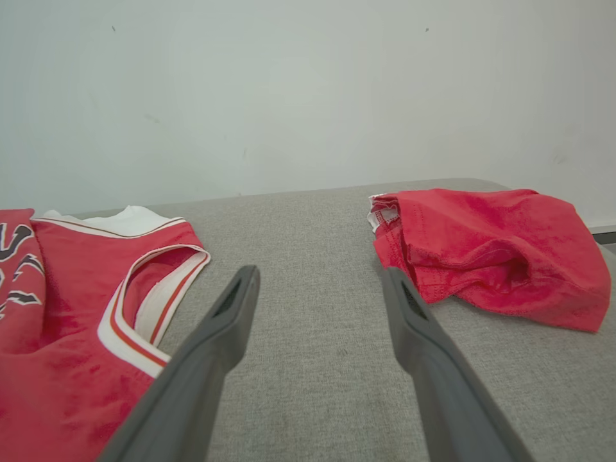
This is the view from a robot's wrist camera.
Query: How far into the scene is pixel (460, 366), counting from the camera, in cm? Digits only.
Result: 6.6
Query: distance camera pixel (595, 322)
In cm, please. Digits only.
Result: 20.3
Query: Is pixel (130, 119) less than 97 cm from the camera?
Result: Yes
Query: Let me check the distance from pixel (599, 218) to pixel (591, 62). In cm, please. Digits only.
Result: 47.8
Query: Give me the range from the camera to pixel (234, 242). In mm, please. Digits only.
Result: 325
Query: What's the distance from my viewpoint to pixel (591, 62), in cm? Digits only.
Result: 63.6
